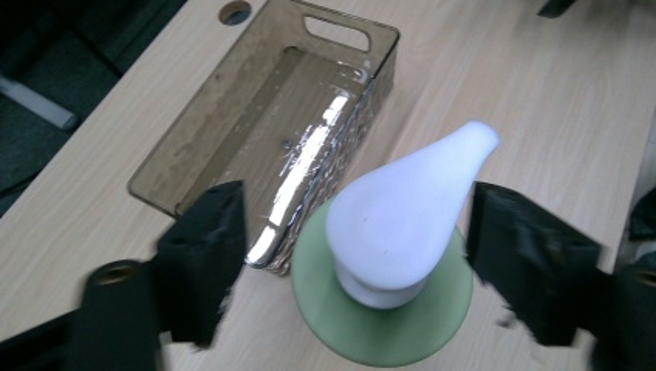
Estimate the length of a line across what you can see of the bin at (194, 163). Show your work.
True size ≈ 16.7 cm
Opposite edges: (207, 78), (350, 162)
Apparent size = √((350 - 207)² + (162 - 78)²) = 166 px
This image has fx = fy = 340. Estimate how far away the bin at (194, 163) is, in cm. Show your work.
Distance from the camera = focal length × true size / apparent size = 340 × 16.7 / 166 = 34.2 cm
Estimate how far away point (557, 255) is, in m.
0.067
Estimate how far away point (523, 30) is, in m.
0.404
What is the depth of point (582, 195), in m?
0.324
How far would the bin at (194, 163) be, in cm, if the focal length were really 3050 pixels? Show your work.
Distance from the camera = focal length × true size / apparent size = 3050 × 16.7 / 166 = 306.8 cm
